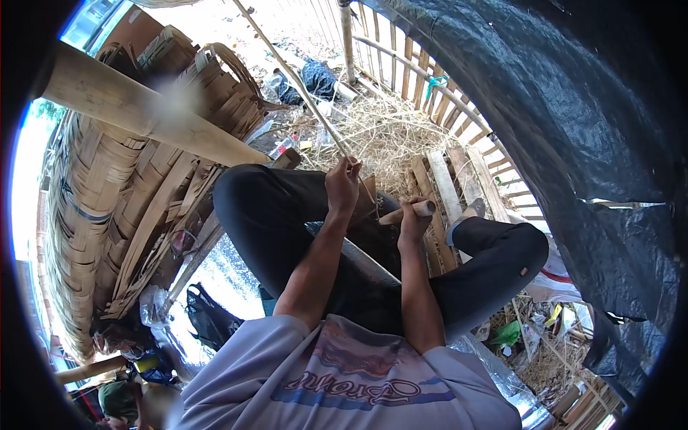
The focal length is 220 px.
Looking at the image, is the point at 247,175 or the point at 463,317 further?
the point at 463,317

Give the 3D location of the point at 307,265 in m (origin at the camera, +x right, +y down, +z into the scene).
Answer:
(-0.074, 0.089, 0.349)

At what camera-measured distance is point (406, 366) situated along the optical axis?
265 millimetres

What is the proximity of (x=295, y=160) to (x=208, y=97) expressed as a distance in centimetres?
33.3

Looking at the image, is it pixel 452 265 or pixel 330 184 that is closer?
pixel 330 184

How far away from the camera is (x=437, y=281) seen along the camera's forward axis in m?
0.45

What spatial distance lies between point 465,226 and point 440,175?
0.916 feet

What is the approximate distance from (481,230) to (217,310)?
0.89 m

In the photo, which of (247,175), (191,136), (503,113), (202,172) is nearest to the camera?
(247,175)

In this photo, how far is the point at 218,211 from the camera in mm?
294

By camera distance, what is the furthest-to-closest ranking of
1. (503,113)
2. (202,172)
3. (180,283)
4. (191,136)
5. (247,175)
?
(180,283) → (202,172) → (503,113) → (191,136) → (247,175)

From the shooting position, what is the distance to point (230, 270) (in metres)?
0.63

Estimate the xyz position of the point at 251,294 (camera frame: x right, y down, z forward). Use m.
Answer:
(-0.317, 0.262, 0.610)

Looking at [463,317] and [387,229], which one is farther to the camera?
[387,229]

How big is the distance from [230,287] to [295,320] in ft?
1.59

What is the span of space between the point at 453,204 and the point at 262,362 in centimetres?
85.2

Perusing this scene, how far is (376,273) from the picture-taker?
23.17 inches

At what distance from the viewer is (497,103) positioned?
1.398 feet

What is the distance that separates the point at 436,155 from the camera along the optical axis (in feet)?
2.87

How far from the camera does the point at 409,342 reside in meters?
0.37

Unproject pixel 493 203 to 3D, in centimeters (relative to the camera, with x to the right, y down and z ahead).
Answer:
(63.5, -3.6, 83.9)

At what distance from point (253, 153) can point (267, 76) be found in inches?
43.95

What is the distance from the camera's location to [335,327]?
33.5cm
